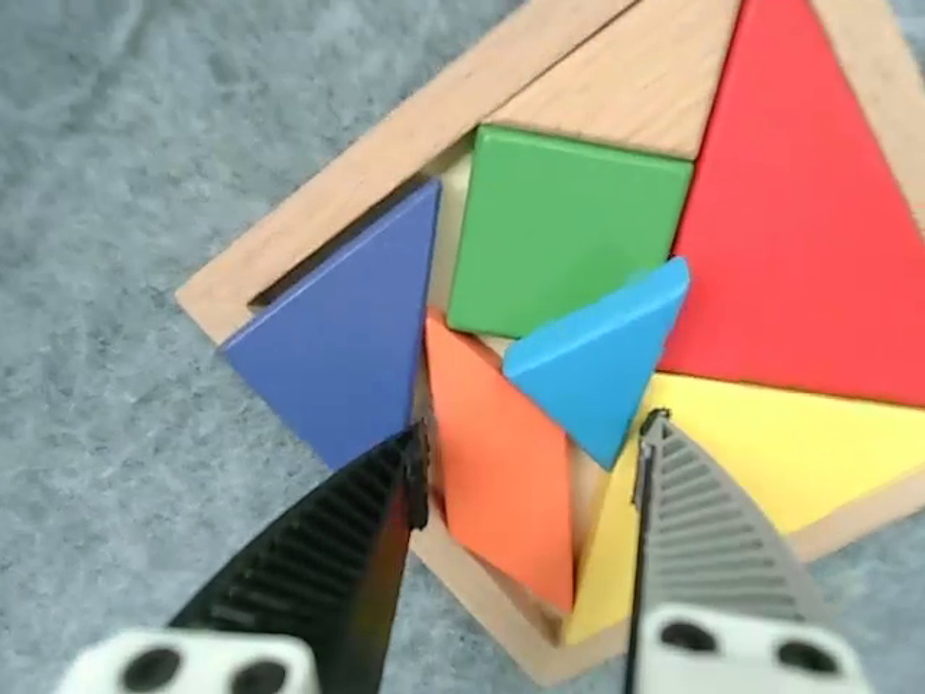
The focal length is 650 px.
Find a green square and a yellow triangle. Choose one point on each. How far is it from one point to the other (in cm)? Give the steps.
Green square: at (564, 232), depth ≈ 10.8 cm
Yellow triangle: at (752, 448), depth ≈ 12.3 cm
Gap in the image plane ≈ 5.3 cm
Depth gap = 12.3 − 10.8 = 1.5 cm
Straight-line distance = √(gap in the image plane² + depth gap²) = √(5.3² + 1.5²) = 5.5 cm
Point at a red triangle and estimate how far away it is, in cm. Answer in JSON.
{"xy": [788, 217], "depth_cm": 10.6}
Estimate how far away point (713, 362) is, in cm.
11.6
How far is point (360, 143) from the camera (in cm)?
10.6
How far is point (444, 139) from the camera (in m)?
0.105
